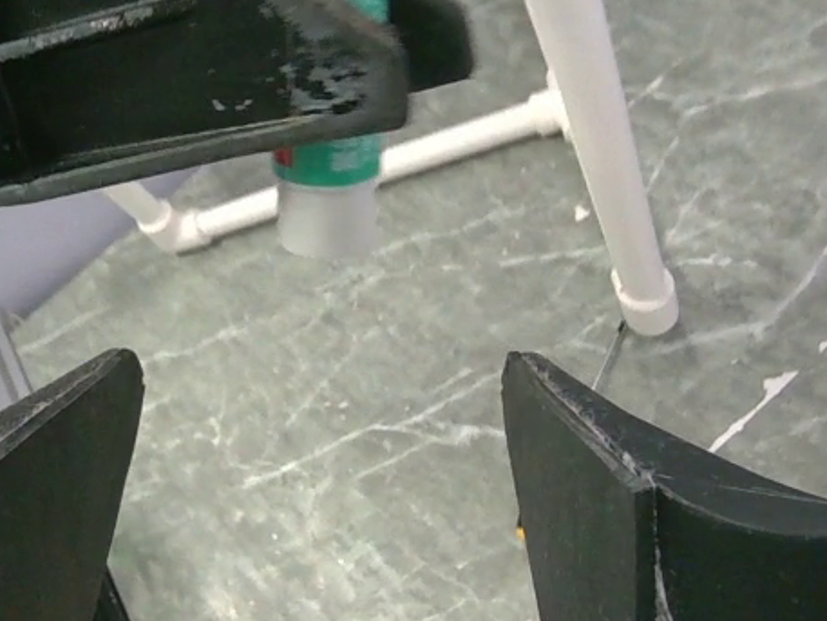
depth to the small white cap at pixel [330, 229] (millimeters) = 138
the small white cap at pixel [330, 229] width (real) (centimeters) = 2
